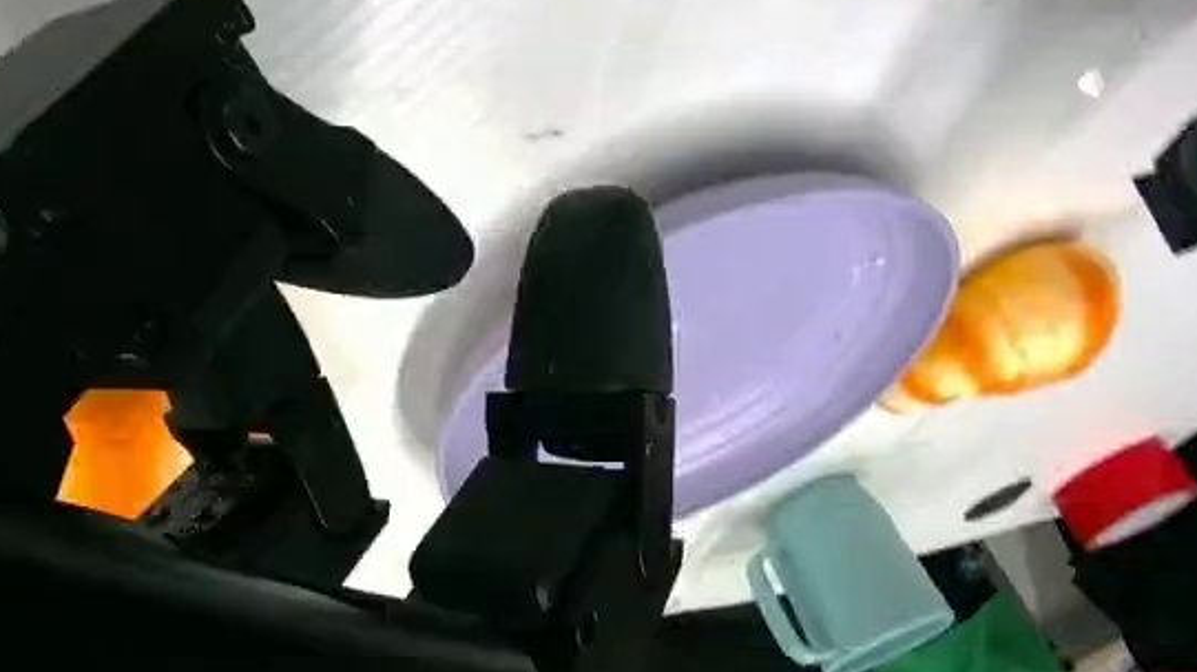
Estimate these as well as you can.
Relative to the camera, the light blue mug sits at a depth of 452 millimetres.
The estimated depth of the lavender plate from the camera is 310 millimetres.
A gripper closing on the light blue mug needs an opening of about 85 millimetres.
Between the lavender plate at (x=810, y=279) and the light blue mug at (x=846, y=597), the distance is 206 millimetres.
